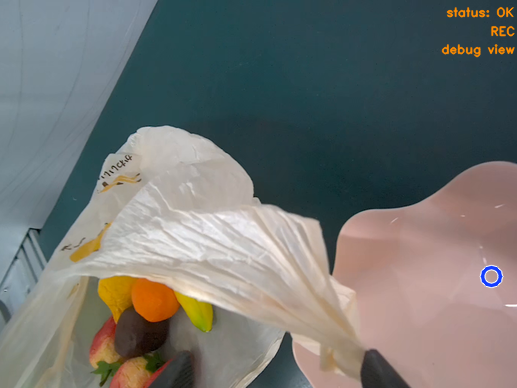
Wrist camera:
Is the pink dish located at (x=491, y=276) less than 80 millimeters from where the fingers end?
nope
